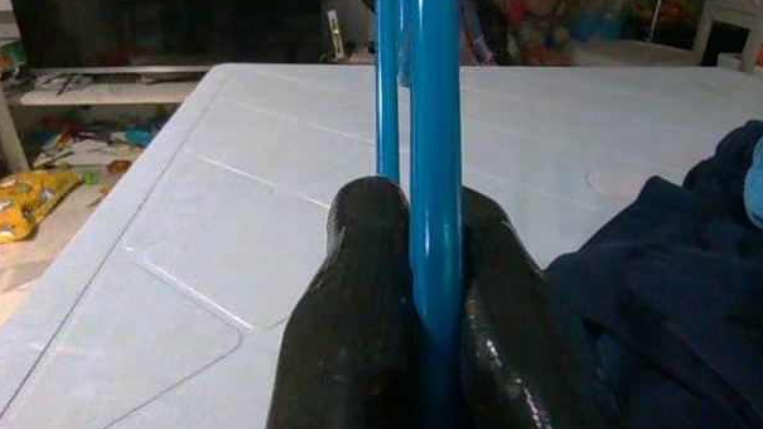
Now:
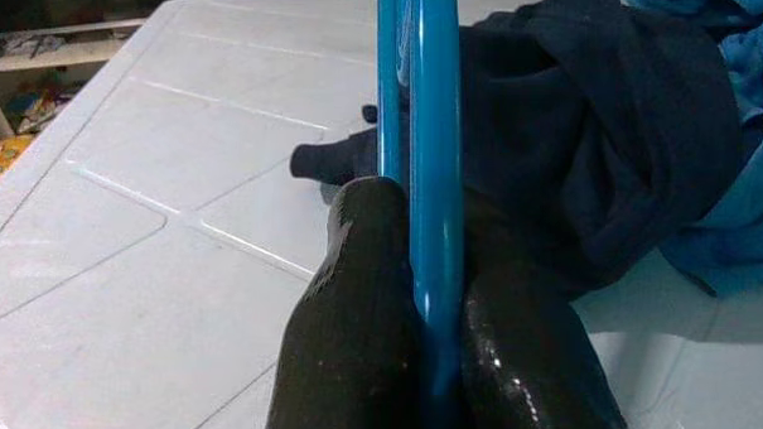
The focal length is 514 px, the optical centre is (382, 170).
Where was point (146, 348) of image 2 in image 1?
out of view
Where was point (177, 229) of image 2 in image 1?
[253, 352]
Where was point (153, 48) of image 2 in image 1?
[206, 118]
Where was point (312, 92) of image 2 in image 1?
hidden
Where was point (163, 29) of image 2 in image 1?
[216, 97]
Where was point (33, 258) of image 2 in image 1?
[96, 373]
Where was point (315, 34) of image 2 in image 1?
[372, 118]
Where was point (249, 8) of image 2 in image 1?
[299, 80]
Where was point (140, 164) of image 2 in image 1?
[205, 260]
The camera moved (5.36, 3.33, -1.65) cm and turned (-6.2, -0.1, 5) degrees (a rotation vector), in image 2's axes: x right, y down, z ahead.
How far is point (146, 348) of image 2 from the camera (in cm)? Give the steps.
Match in image 1: out of view, so can't triangulate
Estimated depth ≈ 20.4 cm
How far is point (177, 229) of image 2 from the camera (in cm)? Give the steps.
Match in image 1: (253, 352)
Lens distortion: small
Corrected for the turn = (253, 352) rotated by (6.2, 0.1, -5) degrees = (272, 302)
Disparity in x = 272 - 177 = 95 px
Pixels from centre = 272 - 382 = -110 px
Depth = (focal length · move right - pixels from centre · move ahead) / disparity = (514 · 5.36 - (-110) · (-1.65)) / 95 = (2755.04 - 181.5) / 95 = 2573.54 / 95 = 27.1 cm
